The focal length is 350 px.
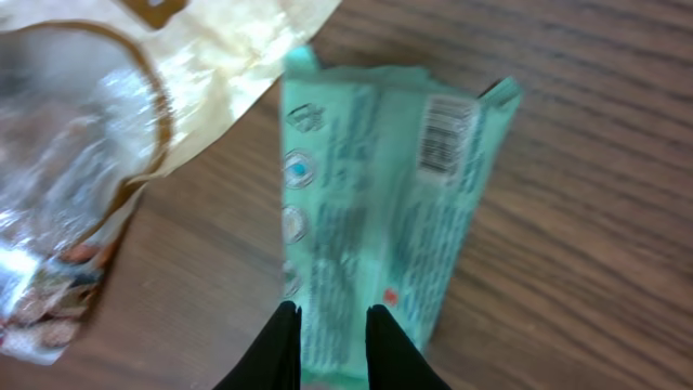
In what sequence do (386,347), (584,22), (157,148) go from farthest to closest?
(157,148) → (584,22) → (386,347)

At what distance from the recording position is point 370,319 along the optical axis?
8.3 cm

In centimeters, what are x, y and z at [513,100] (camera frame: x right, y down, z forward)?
(6.2, -3.4, 12.8)

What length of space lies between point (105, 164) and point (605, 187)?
195 mm

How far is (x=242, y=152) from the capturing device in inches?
5.94

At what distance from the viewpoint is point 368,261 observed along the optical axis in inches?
5.05

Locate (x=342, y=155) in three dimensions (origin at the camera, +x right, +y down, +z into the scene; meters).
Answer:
(0.000, -0.013, 0.121)

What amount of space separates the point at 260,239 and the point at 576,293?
0.438 ft

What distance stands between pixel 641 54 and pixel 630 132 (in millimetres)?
26

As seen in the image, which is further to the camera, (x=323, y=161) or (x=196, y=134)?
(x=196, y=134)

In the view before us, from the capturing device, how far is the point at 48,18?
0.136 meters

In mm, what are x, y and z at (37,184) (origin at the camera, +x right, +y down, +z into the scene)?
(-121, -4, 138)

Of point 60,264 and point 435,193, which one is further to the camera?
point 60,264

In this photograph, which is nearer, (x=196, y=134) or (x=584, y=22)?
(x=584, y=22)

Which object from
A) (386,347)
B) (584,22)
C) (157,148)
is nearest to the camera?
(386,347)

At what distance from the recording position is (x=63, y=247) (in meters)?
0.146

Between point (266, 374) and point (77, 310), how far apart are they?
0.158 m

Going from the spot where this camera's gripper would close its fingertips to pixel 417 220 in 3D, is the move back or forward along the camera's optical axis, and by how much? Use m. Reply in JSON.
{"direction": "forward", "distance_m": 0.029}

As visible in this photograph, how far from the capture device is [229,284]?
16.7 centimetres

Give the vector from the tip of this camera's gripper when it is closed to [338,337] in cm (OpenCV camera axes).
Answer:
(-0.2, 2.0, 3.9)

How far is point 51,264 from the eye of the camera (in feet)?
0.482

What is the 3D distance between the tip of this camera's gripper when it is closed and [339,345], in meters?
0.046

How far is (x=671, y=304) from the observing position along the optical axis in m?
0.135

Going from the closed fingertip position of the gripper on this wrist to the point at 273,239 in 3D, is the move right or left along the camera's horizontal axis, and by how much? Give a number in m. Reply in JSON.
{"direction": "left", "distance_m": 0.031}

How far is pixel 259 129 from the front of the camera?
0.147 m

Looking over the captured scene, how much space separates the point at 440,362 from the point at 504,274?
50 millimetres

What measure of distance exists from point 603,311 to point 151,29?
8.24 inches
